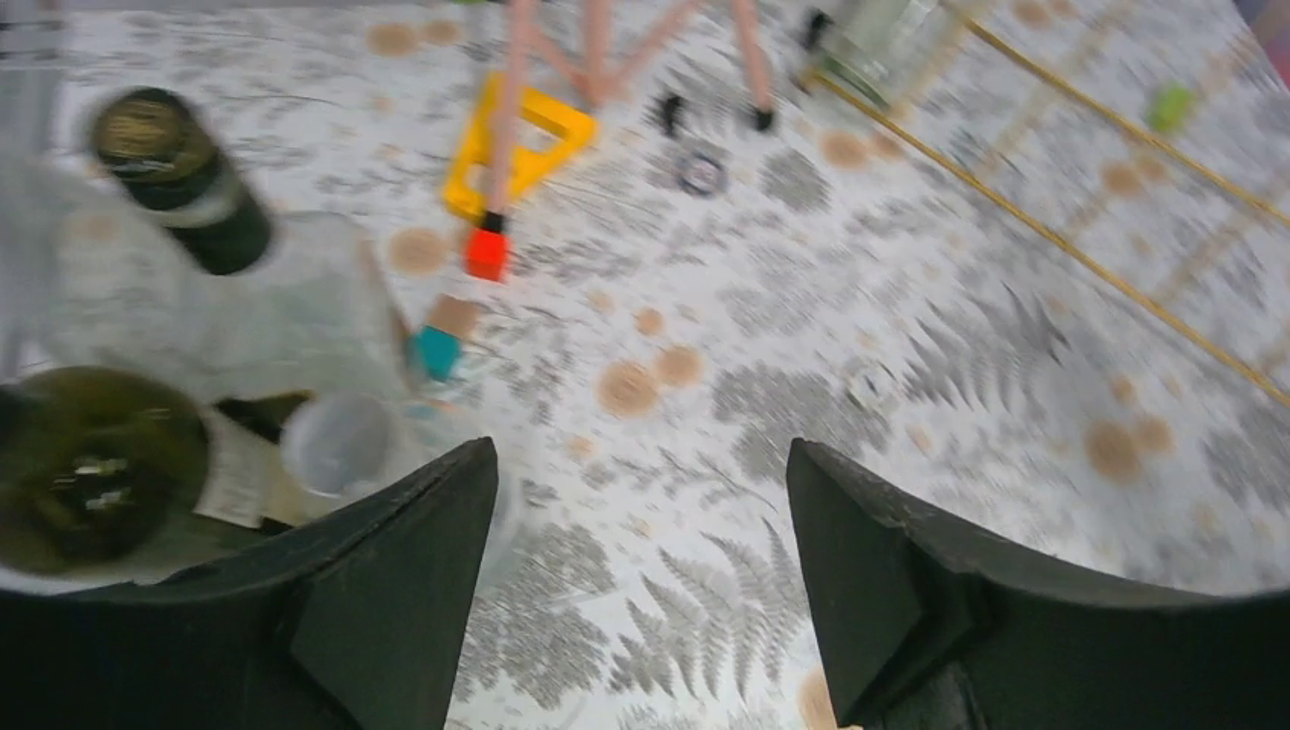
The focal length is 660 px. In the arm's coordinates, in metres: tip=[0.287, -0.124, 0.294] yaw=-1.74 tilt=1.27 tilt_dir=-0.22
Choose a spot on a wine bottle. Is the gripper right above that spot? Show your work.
Wine bottle: pixel (131, 470)
Where the gripper would land: (580, 572)
Error right in the picture ~ -0.155 m
Error up in the picture ~ 0.010 m
Picture right, in the arm's axes = (cos(yaw), sin(yaw)) = (cos(-1.74), sin(-1.74)) = (-0.168, -0.986)
Picture up, in the arm's axes = (-sin(yaw), cos(yaw)) = (0.986, -0.168)
Move = error right * picture right + error up * picture up = -0.155 * (-0.168, -0.986) + 0.010 * (0.986, -0.168) = (0.036, 0.151) m
Goal = tip + move = (0.287, -0.124) + (0.036, 0.151) = (0.323, 0.027) m
Length of the move = sqrt(0.036**2 + 0.151**2) = 0.155 m
Lined up (within 0.02 m)? 0.155 >= 0.02, so no
